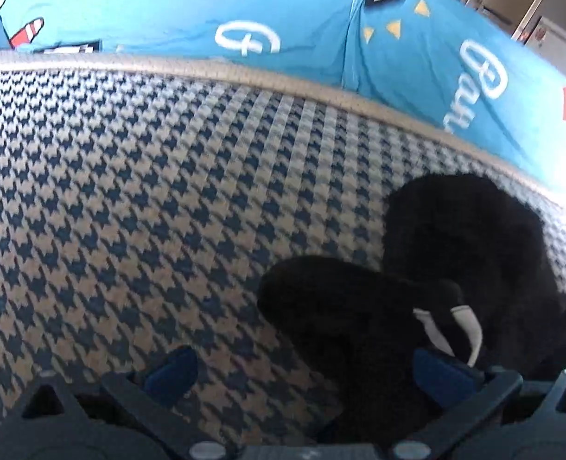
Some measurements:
Question: Compute the depth of the blue-and-cream houndstooth woven cushion located at [117, 208] in camera coordinates. I need it in centimeters. Round it. Tell me briefly.
Answer: It's roughly 24 cm from the lens.

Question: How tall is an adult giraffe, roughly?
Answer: An adult giraffe is roughly 4.5 to 5.5 metres tall.

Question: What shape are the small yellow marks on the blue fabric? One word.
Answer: Triangular

Question: What depth would a depth sensor at the camera report for pixel [251, 233], in centimeters? Round it. Tell me briefly.
Answer: Approximately 25 cm.

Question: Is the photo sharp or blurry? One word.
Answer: Blurry

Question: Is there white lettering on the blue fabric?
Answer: Yes, there is white lettering on the blue fabric.

Question: Measure how far pixel [78, 324] and pixel [300, 128] are from each other. I need it in centimeters. Round it. Tell me briefly.
Answer: I get 26 cm.

Question: Let me check the distance from pixel [165, 12] to the blue-and-cream houndstooth woven cushion located at [117, 208]. I need it in centimeters. Round it. Tell me briefly.
Answer: Approximately 27 cm.

